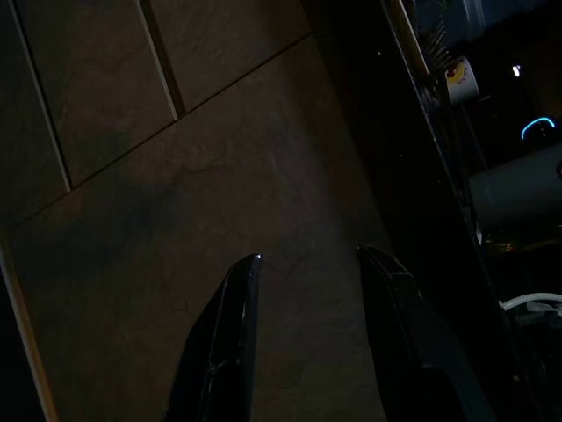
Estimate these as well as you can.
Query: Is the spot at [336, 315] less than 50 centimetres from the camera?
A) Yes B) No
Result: A) Yes
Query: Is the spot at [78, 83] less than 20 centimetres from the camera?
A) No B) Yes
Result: A) No
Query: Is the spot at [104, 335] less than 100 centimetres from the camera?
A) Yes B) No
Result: A) Yes
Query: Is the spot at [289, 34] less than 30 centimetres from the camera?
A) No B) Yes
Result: A) No
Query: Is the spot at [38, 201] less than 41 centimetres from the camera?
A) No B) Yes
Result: A) No
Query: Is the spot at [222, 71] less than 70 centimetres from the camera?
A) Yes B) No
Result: A) Yes
